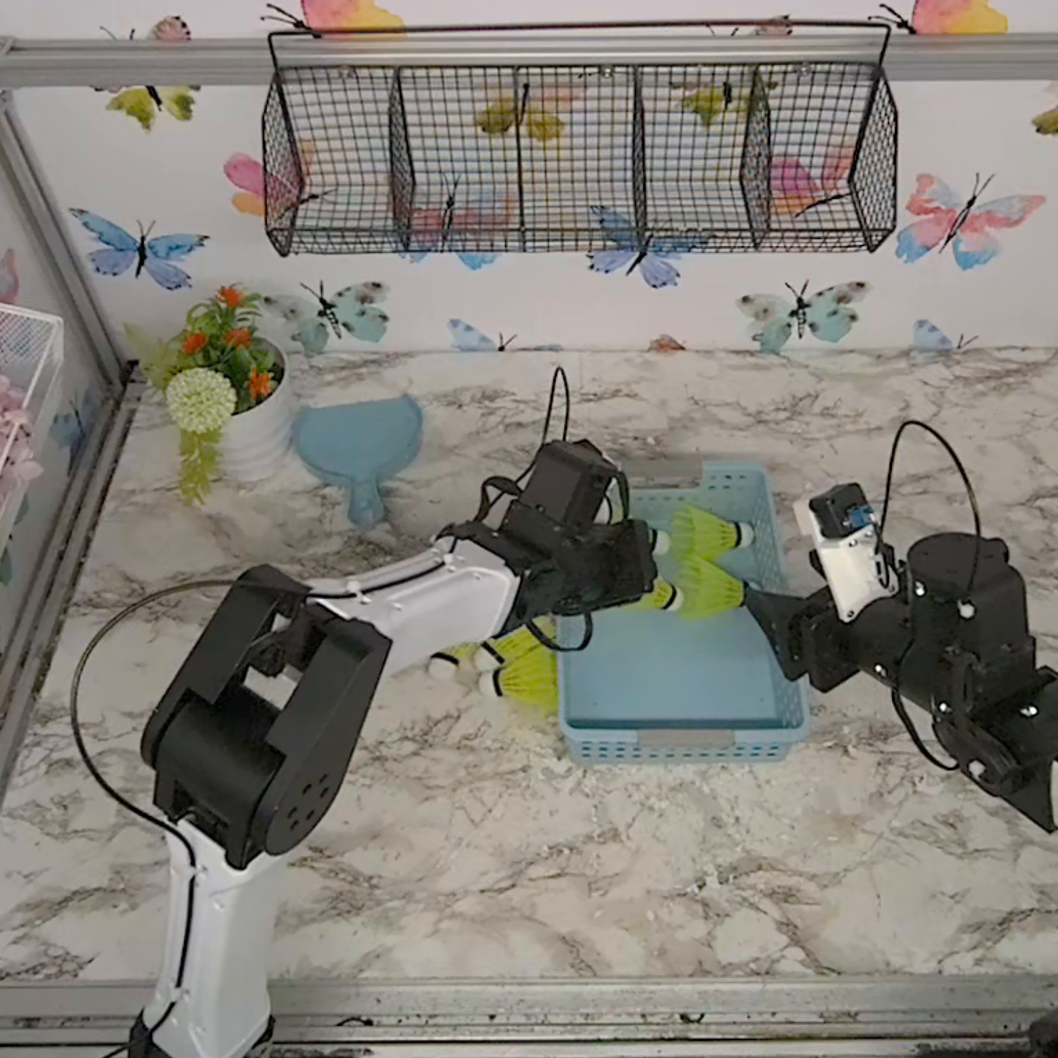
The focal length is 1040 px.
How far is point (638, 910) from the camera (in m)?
0.848
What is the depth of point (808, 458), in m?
1.155
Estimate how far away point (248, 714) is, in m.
0.552
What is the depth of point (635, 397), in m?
1.211
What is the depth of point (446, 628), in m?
0.662
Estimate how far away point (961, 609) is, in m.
0.632
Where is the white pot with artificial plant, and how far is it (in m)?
(221, 381), 1.015 m
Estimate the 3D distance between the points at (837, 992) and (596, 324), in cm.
73.0
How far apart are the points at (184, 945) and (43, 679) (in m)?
0.493
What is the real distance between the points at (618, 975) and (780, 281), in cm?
74.2
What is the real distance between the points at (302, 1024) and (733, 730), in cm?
41.3
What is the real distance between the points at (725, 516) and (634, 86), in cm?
42.2
